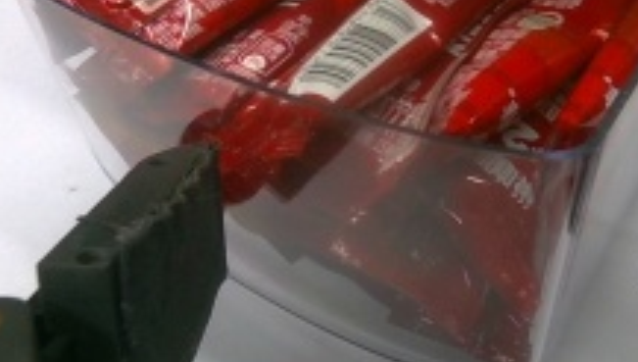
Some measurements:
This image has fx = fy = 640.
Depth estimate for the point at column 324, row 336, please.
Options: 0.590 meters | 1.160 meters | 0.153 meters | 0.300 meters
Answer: 0.153 meters
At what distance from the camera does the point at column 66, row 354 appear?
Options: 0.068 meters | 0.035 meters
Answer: 0.068 meters
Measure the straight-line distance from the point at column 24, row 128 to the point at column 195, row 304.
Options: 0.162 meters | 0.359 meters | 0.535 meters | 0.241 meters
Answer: 0.162 meters
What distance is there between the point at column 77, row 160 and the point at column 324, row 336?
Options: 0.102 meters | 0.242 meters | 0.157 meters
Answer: 0.102 meters
